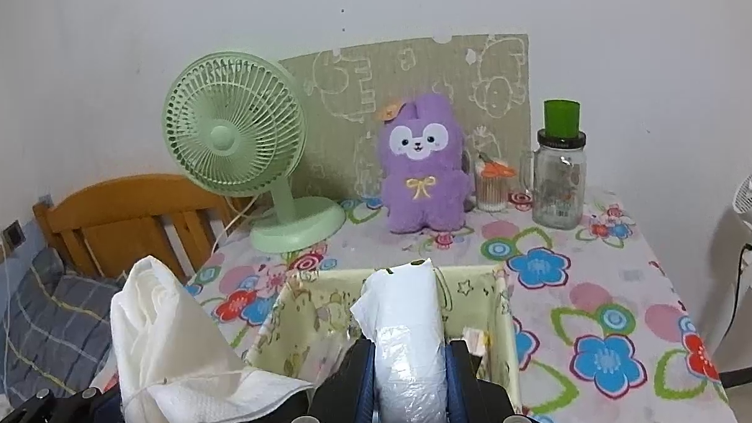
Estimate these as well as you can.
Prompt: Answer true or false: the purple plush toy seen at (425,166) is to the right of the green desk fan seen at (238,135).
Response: true

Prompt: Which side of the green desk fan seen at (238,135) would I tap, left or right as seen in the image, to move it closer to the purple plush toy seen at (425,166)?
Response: left

